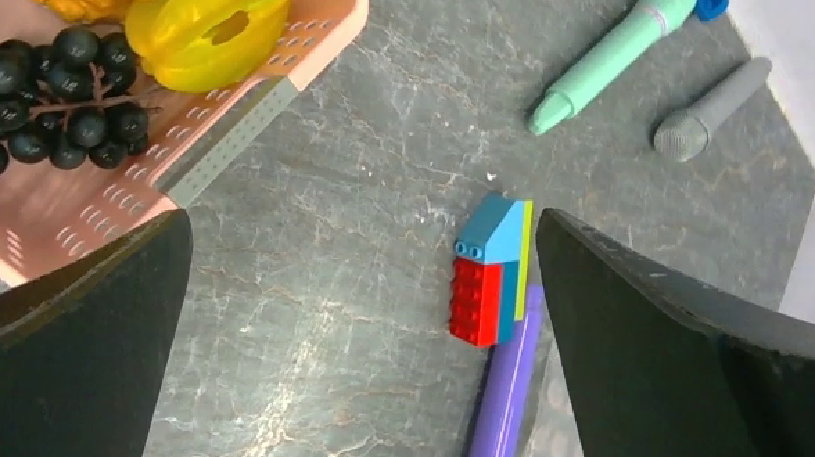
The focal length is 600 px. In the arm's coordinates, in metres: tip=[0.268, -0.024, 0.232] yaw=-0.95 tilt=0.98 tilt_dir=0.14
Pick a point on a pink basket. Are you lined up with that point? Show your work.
Pink basket: pixel (29, 220)
Spot straight below the gripper: (188, 177)
Error right in the picture ~ -0.056 m
Error up in the picture ~ -0.024 m
Picture right, in the arm's axes = (cos(yaw), sin(yaw)) = (cos(-0.95), sin(-0.95)) = (0.582, -0.813)
Picture up, in the arm's axes = (-sin(yaw), cos(yaw)) = (0.813, 0.582)
Move = error right * picture right + error up * picture up = -0.056 * (0.582, -0.813) + (-0.024) * (0.813, 0.582) = (-0.052, 0.032) m
New position = tip + move = (0.268, -0.024) + (-0.052, 0.032) = (0.216, 0.008) m
Length of the move = sqrt((-0.052)**2 + 0.032**2) = 0.061 m
Lined up (within 0.02 m)? 0.061 >= 0.02, so no
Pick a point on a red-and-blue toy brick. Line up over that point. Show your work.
Red-and-blue toy brick: pixel (477, 283)
Spot straight below the gripper: (188, 177)
Error right in the picture ~ 0.233 m
Error up in the picture ~ -0.100 m
Picture right, in the arm's axes = (cos(yaw), sin(yaw)) = (cos(-0.95), sin(-0.95)) = (0.582, -0.813)
Picture up, in the arm's axes = (-sin(yaw), cos(yaw)) = (0.813, 0.582)
Move = error right * picture right + error up * picture up = 0.233 * (0.582, -0.813) + (-0.100) * (0.813, 0.582) = (0.054, -0.248) m
New position = tip + move = (0.268, -0.024) + (0.054, -0.248) = (0.322, -0.272) m
Length of the move = sqrt(0.054**2 + (-0.248)**2) = 0.254 m
Lined up already (within 0.02 m)? 0.254 >= 0.02, so no
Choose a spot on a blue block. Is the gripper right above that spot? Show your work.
Blue block: pixel (489, 236)
Spot straight below the gripper: (188, 177)
Error right in the picture ~ 0.242 m
Error up in the picture ~ -0.065 m
Picture right, in the arm's axes = (cos(yaw), sin(yaw)) = (cos(-0.95), sin(-0.95)) = (0.582, -0.813)
Picture up, in the arm's axes = (-sin(yaw), cos(yaw)) = (0.813, 0.582)
Move = error right * picture right + error up * picture up = 0.242 * (0.582, -0.813) + (-0.065) * (0.813, 0.582) = (0.088, -0.235) m
New position = tip + move = (0.268, -0.024) + (0.088, -0.235) = (0.356, -0.259) m
Length of the move = sqrt(0.088**2 + (-0.235)**2) = 0.251 m
Lined up (within 0.02 m)? 0.251 >= 0.02, so no
